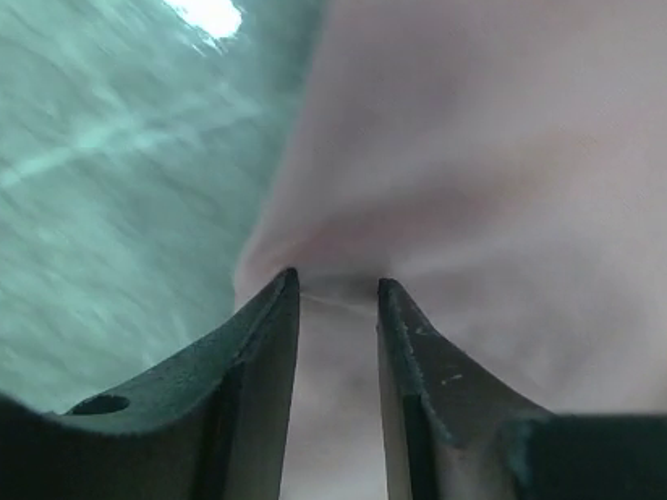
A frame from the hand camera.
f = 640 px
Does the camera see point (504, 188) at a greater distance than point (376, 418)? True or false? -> False.
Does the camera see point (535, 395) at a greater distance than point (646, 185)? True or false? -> True.
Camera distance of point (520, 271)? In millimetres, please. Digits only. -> 160
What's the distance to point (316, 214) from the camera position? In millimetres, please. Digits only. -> 152
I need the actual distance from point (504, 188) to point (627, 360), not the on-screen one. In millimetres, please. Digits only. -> 65
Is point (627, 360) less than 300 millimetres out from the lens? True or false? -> True.
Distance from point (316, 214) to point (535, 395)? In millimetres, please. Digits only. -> 84
